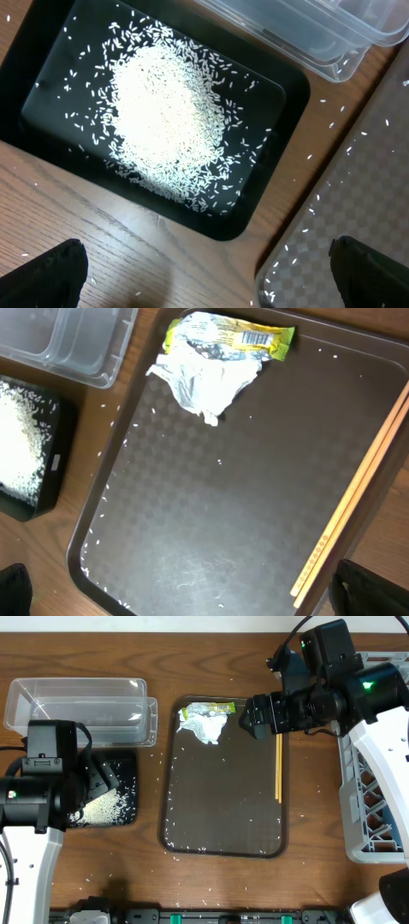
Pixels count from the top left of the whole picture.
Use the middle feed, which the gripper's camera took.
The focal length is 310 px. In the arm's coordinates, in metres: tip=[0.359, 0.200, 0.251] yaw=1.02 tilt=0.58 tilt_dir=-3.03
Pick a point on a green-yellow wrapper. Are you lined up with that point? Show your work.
Green-yellow wrapper: pixel (230, 331)
Going straight down, the gripper lands at: (265, 513)
Gap right in the image ≈ -0.030 m
Gap up in the image ≈ 0.188 m
Image right, in the arm's axes = (cos(yaw), sin(yaw)) = (cos(1.02), sin(1.02)) = (0.523, 0.852)
Image up, in the arm's axes = (-sin(yaw), cos(yaw)) = (-0.852, 0.523)
Move = gap right × image right + gap up × image up = -0.030 × (0.523, 0.852) + 0.188 × (-0.852, 0.523) = (-0.176, 0.073) m
New position = tip + move = (0.359, 0.200) + (-0.176, 0.073) = (0.183, 0.273) m
Distance to move = √((-0.176)² + 0.073²) = 0.191 m
Lined up (within 0.02 m)? 0.191 ≥ 0.02, so no
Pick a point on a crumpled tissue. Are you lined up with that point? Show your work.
Crumpled tissue: pixel (206, 378)
Going straight down, the gripper lands at: (265, 513)
Gap right in the image ≈ -0.059 m
Gap up in the image ≈ 0.147 m
Image right, in the arm's axes = (cos(yaw), sin(yaw)) = (cos(1.02), sin(1.02)) = (0.523, 0.852)
Image up, in the arm's axes = (-sin(yaw), cos(yaw)) = (-0.852, 0.523)
Move = gap right × image right + gap up × image up = -0.059 × (0.523, 0.852) + 0.147 × (-0.852, 0.523) = (-0.156, 0.027) m
New position = tip + move = (0.359, 0.200) + (-0.156, 0.027) = (0.203, 0.227) m
Distance to move = √((-0.156)² + 0.027²) = 0.158 m
Lined up (within 0.02 m)? 0.158 ≥ 0.02, so no
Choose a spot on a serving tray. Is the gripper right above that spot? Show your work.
Serving tray: pixel (206, 516)
Going straight down, the gripper lands at: (265, 513)
Gap right in the image ≈ -0.067 m
Gap up in the image ≈ -0.006 m
Image right, in the arm's axes = (cos(yaw), sin(yaw)) = (cos(1.02), sin(1.02)) = (0.523, 0.852)
Image up, in the arm's axes = (-sin(yaw), cos(yaw)) = (-0.852, 0.523)
Move = gap right × image right + gap up × image up = -0.067 × (0.523, 0.852) + (-0.006) × (-0.852, 0.523) = (-0.030, -0.060) m
New position = tip + move = (0.359, 0.200) + (-0.030, -0.060) = (0.329, 0.140) m
Distance to move = √((-0.030)² + (-0.060)²) = 0.067 m
Lined up (within 0.02 m)? 0.067 ≥ 0.02, so no
